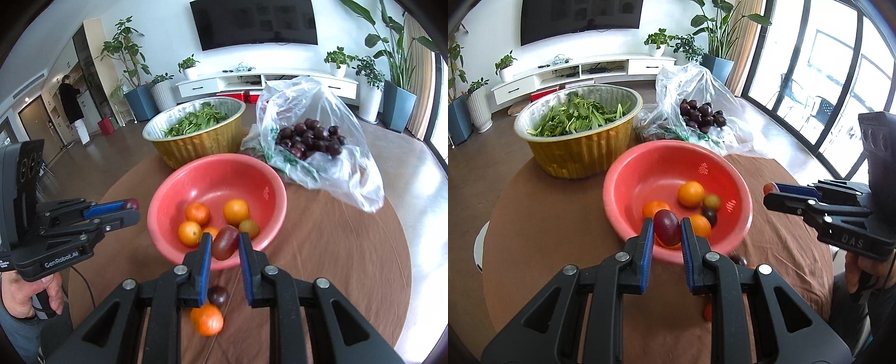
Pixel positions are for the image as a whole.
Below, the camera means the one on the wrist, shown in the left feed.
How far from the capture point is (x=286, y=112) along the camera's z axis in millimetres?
294

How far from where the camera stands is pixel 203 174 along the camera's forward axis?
0.300 metres

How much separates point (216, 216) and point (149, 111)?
8.102 ft

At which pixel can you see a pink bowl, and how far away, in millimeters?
[218, 176], 302 millimeters

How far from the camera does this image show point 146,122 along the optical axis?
86.32 inches

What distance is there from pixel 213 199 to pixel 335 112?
30.9 centimetres

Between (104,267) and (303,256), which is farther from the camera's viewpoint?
(104,267)

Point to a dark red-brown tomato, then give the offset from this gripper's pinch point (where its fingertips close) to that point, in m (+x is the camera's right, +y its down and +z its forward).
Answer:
(224, 242), offset (-0.001, -0.003, -0.014)

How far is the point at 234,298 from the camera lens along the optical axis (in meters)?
0.188

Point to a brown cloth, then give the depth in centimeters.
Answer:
(335,252), 19.7 centimeters

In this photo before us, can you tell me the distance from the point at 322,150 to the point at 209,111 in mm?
284

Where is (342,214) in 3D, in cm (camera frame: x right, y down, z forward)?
(19.2, 3.3, 23.4)

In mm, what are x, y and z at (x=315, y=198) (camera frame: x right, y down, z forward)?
(155, 7, 265)

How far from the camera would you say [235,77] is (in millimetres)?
1756

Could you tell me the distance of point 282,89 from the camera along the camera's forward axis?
10.54 inches

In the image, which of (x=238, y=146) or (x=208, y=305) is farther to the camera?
(x=238, y=146)

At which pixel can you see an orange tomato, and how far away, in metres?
[209, 321], 0.144 metres

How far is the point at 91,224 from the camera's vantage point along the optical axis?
0.118m

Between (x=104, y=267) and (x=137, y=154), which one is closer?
(x=104, y=267)

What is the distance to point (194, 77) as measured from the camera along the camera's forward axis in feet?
5.589

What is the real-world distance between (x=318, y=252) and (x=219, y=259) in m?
0.163
